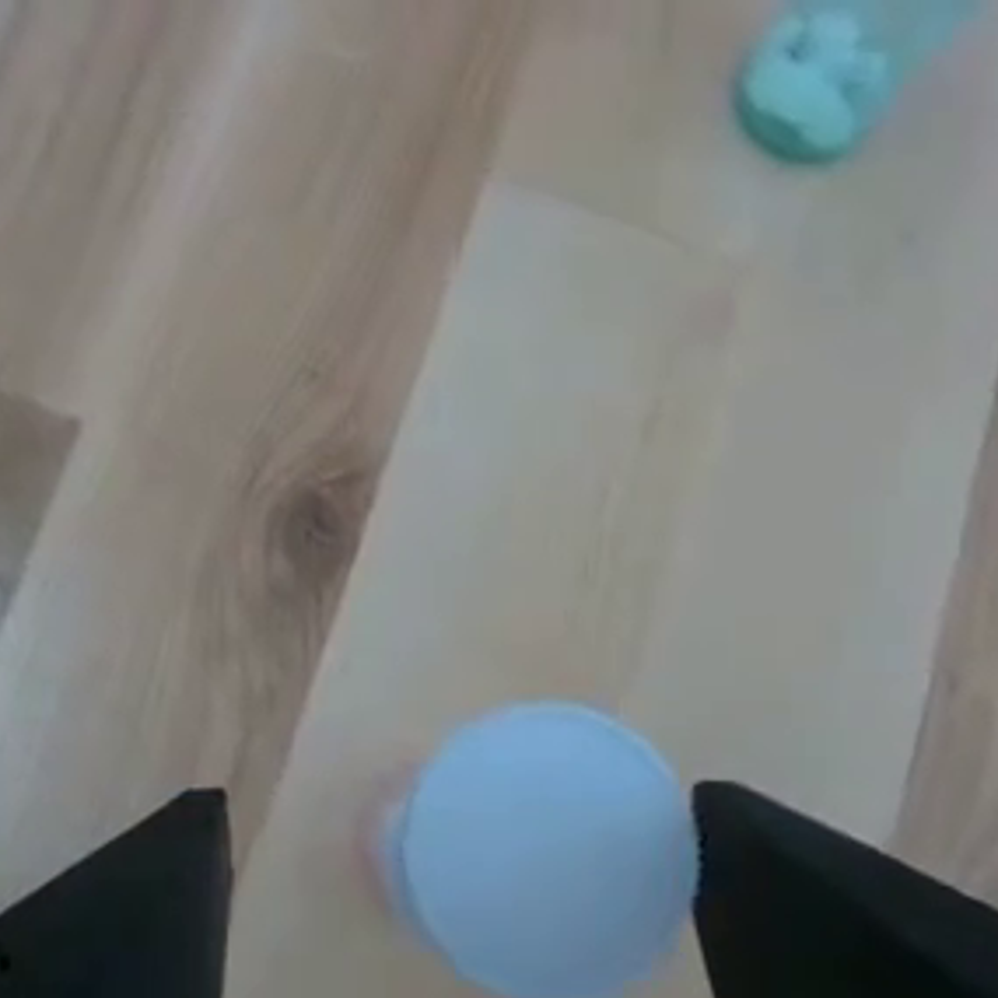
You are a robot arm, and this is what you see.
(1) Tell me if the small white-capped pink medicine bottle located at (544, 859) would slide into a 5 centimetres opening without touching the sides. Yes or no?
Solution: Yes
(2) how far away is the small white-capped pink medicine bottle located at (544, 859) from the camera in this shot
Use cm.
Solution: 9.9 centimetres
